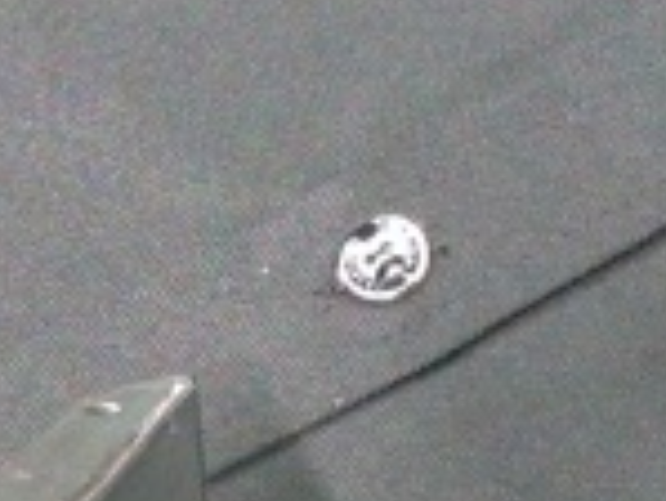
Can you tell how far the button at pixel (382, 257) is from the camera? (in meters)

0.118 m.

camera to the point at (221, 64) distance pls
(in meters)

0.140 m.

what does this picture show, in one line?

A blurry close-up of a round white and black disc on a grey surface, with a grey angular part at the lower left edge.

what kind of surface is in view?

A dark grey, textured surface that looks like fabric or carpet, with a dark seam.

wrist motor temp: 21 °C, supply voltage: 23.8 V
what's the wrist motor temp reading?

The wrist motor temp is 21 °C.

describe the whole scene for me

A small round white disc with dark markings sits on a dark grey, fabric-like surface. A dark line or seam runs diagonally across the lower right, and a greyish angular part, probably the gripper, pokes in at the bottom left. The image is grainy and a bit blurry.

